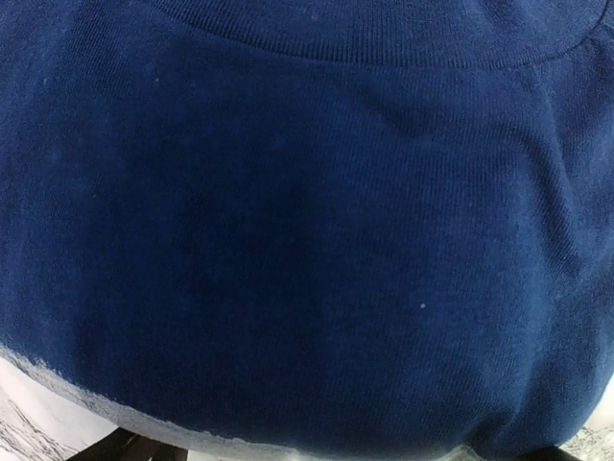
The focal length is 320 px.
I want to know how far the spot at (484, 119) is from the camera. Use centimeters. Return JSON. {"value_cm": 8.5}
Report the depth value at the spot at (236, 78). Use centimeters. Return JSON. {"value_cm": 8.6}
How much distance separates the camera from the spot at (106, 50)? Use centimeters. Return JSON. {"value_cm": 8.0}
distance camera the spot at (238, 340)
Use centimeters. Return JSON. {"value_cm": 8.2}
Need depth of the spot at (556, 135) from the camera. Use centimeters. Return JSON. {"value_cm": 8.5}
